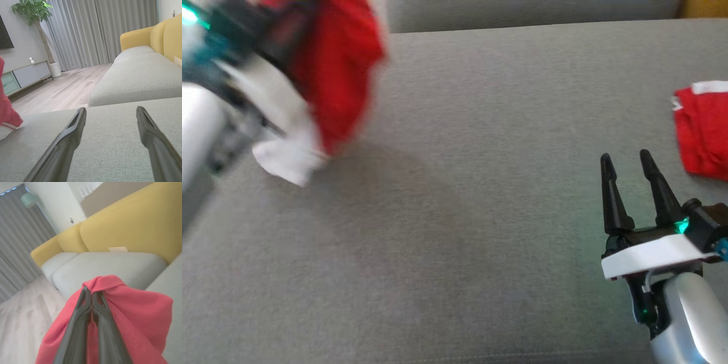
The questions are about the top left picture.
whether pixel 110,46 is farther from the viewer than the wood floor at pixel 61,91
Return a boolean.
true

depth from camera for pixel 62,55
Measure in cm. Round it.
419 centimeters.

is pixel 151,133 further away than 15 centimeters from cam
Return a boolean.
false

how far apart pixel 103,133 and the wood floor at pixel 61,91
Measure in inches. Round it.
Around 78 inches.

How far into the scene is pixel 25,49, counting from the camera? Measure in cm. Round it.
Close to 313 centimeters.

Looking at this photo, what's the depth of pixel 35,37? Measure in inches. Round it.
Its depth is about 137 inches.

